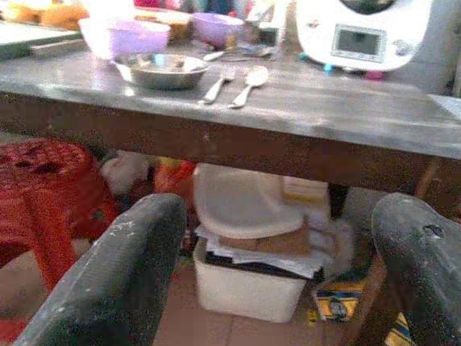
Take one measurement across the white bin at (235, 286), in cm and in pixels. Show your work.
Physical size ≈ 31.7 cm
Edge pixels: (196, 270), (294, 310)
Apparent size = √((294 - 196)² + (310 - 270)²) = 106 px
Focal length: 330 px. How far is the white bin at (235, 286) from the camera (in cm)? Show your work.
Distance = focal length · physical size / apparent size = 330 · 31.7 / 106 = 98.7 cm
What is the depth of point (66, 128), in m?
0.503
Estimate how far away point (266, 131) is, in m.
0.442
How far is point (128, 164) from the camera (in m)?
1.096
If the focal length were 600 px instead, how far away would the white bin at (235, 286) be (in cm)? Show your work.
Distance = focal length · physical size / apparent size = 600 · 31.7 / 106 = 179.4 cm
